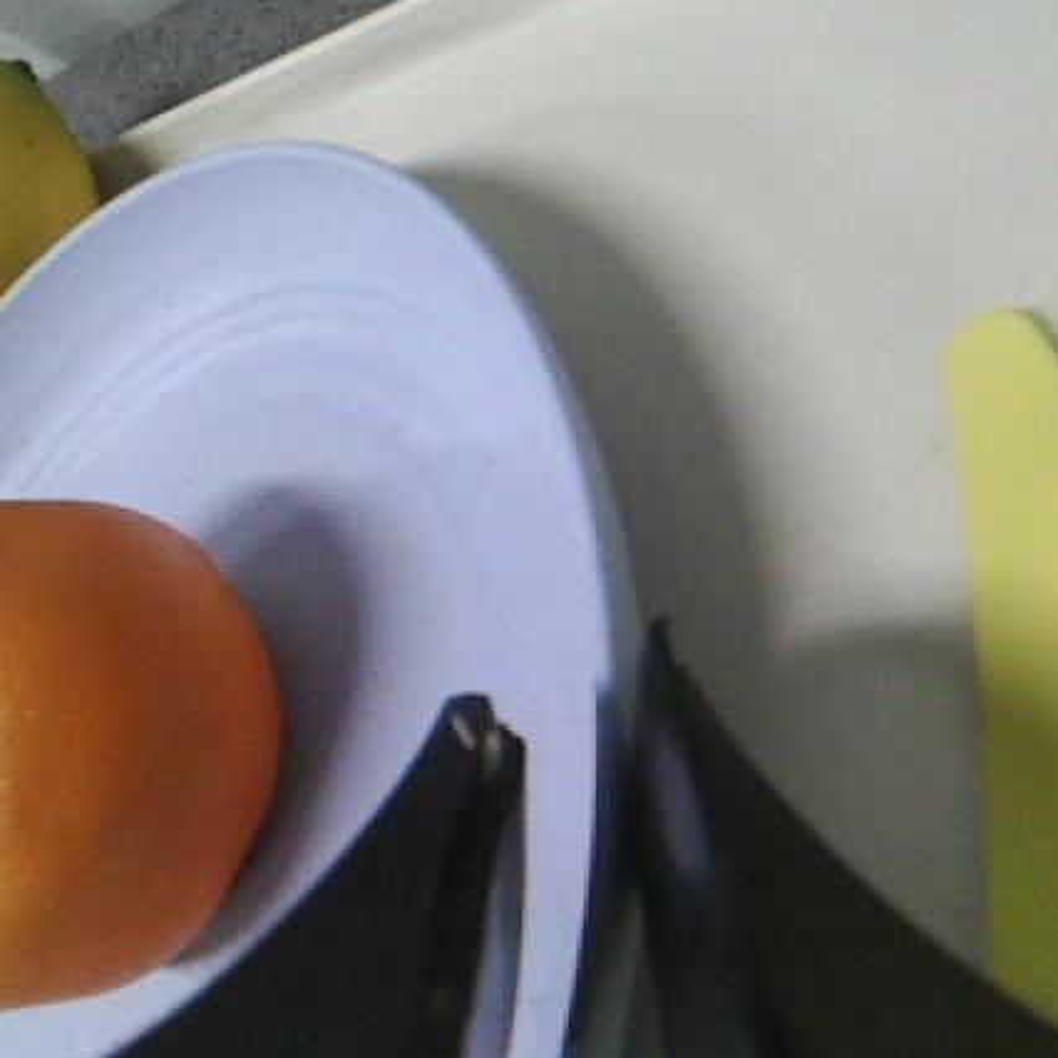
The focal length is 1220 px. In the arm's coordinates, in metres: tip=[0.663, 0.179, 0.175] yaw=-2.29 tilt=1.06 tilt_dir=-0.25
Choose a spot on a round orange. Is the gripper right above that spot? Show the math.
Round orange: at (28, 738)
Going straight down, the gripper lands at: (579, 779)
Error right in the picture ≈ -0.070 m
Error up in the picture ≈ 0.015 m
Picture right, in the arm's axes = (cos(yaw), sin(yaw)) = (cos(-2.29), sin(-2.29)) = (-0.659, -0.752)
Picture up, in the arm's axes = (-sin(yaw), cos(yaw)) = (0.752, -0.659)
Move = error right × picture right + error up × picture up = -0.070 × (-0.659, -0.752) + 0.015 × (0.752, -0.659) = (0.057, 0.043) m
Goal = tip + move = (0.663, 0.179) + (0.057, 0.043) = (0.720, 0.222) m
Distance to move = √(0.057² + 0.043²) = 0.071 m
Lined up (within 0.02 m)? 0.071 ≥ 0.02, so no
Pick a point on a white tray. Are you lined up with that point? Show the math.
White tray: at (768, 125)
Going straight down, the gripper lands at: (579, 779)
Error right in the picture ≈ 0.014 m
Error up in the picture ≈ 0.098 m
Picture right, in the arm's axes = (cos(yaw), sin(yaw)) = (cos(-2.29), sin(-2.29)) = (-0.659, -0.752)
Picture up, in the arm's axes = (-sin(yaw), cos(yaw)) = (0.752, -0.659)
Move = error right × picture right + error up × picture up = 0.014 × (-0.659, -0.752) + 0.098 × (0.752, -0.659) = (0.064, -0.075) m
Goal = tip + move = (0.663, 0.179) + (0.064, -0.075) = (0.727, 0.104) m
Distance to move = √(0.064² + (-0.075)²) = 0.099 m
Lined up (within 0.02 m)? 0.099 ≥ 0.02, so no
